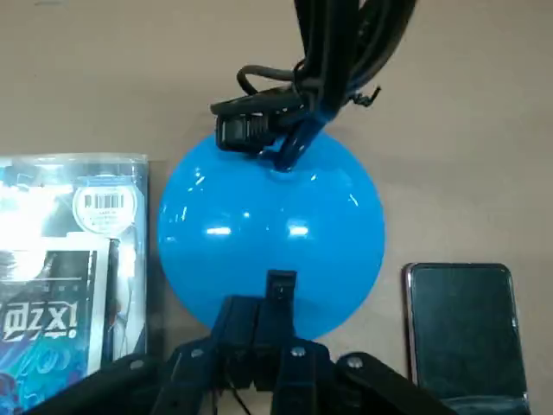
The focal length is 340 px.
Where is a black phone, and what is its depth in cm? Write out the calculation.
Pixel: (467, 328)
Endpoints: (405, 344), (520, 334)
Apparent size = √((520 - 405)² + (344 - 334)²) = 115 px
Actual size ≈ 7.7 cm
Distance from the camera = focal length × actual size / apparent size = 340 × 7.7 / 115 = 22.8 cm
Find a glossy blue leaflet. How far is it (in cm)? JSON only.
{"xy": [69, 277], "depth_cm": 17.4}
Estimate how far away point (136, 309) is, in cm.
18.1
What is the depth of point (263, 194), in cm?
20.1
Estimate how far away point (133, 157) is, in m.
0.197
